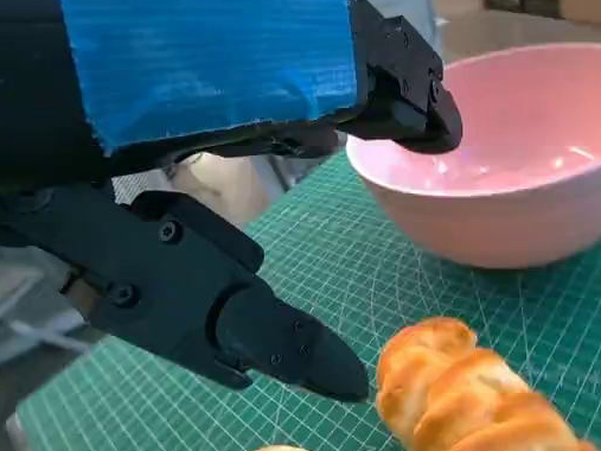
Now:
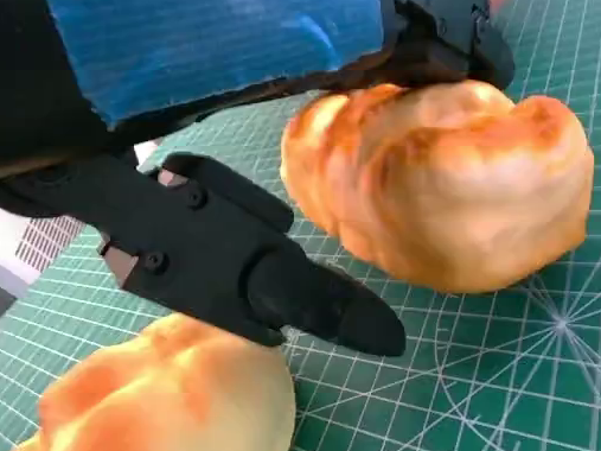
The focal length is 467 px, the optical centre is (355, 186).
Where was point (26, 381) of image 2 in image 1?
[139, 410]
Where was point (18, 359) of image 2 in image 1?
[132, 382]
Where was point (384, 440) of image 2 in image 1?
out of view
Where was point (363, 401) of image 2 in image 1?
out of view
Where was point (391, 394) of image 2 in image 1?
out of view
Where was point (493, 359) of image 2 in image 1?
out of view
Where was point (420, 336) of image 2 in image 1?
out of view
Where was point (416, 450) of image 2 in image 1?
out of view
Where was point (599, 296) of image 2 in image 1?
out of view
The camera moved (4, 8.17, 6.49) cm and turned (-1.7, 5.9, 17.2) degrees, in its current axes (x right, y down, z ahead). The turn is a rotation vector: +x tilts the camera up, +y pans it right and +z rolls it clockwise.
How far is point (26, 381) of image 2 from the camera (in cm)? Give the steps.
Same point in image 1: (139, 410)
Lens distortion: small
Corrected for the turn = (139, 410) rotated by (1.7, -5.9, -17.2) degrees = (161, 466)
Shift in x = 161 − 26 = 135 px
Pixels from centre = 161 − 355 = -194 px
Depth = (focal length × move right − pixels from centre × move ahead) / shift = (467 × 4 − (-194) × 6.49) / 135 = (1868 − (-1259.06)) / 135 = 3127.06 / 135 = 23.2 cm
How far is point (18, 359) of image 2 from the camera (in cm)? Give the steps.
Same point in image 1: (132, 382)
Lens distortion: small
Corrected for the turn = (132, 382) rotated by (1.7, -5.9, -17.2) degrees = (144, 441)
Shift in x = 144 − 18 = 126 px
Pixels from centre = 144 − 355 = -211 px
Depth = (focal length × move right − pixels from centre × move ahead) / shift = (467 × 4 − (-211) × 6.49) / 126 = (1868 − (-1369.39)) / 126 = 3237.39 / 126 = 25.7 cm
